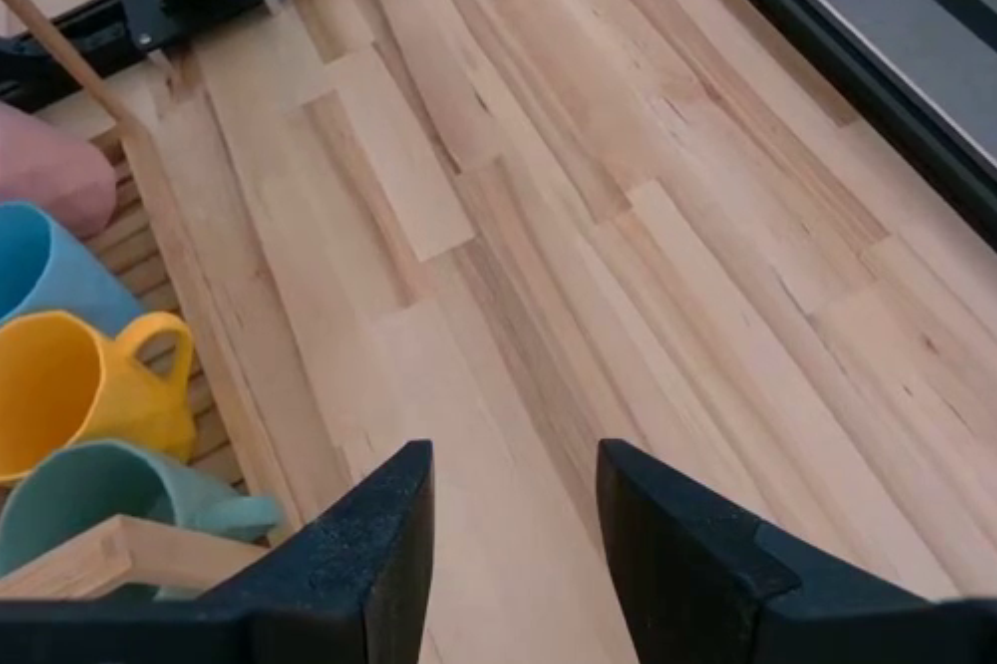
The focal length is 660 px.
Compute the up-down displacement of the green mug at (100, 479) from the gripper's pointing axis in the gripper's frame. In inches, please. Tell me briefly.
A correction of 4.4 in down.
After a 5 in push forward along its pointing axis, is the end effector still shy of the green mug at (100, 479)?
Yes
I need to center on the green mug at (100, 479). Shift left or right? Answer in a sentence.
It's left for the green mug at (100, 479).
